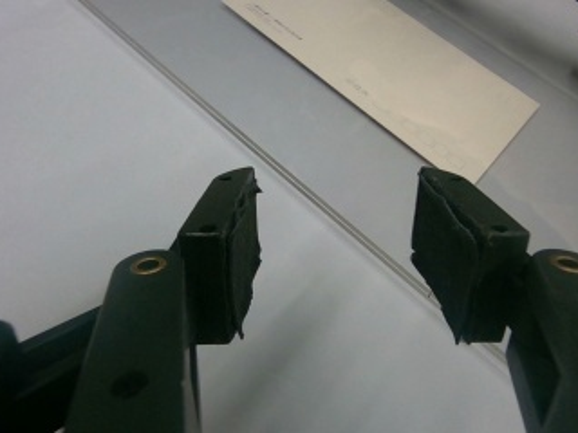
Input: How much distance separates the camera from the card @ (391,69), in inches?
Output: 9.7
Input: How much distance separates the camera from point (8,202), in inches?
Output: 5.2
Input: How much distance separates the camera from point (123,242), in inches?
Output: 5.2
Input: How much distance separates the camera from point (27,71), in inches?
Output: 6.7
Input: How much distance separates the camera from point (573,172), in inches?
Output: 9.2
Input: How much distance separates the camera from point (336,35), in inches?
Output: 10.0
